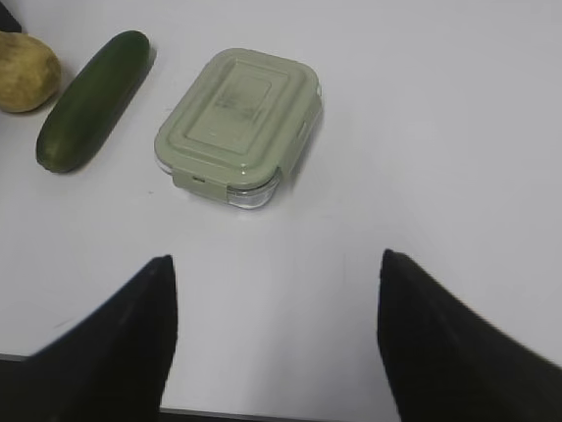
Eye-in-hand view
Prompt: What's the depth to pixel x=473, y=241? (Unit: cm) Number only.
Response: 38.4

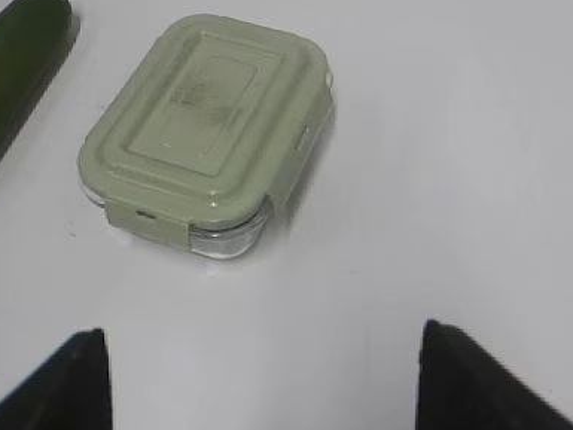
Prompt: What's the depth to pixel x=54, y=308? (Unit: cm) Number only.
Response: 38.0

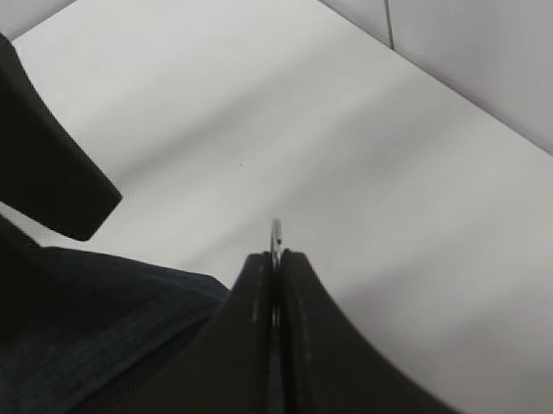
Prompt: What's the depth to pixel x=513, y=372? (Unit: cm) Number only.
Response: 24.9

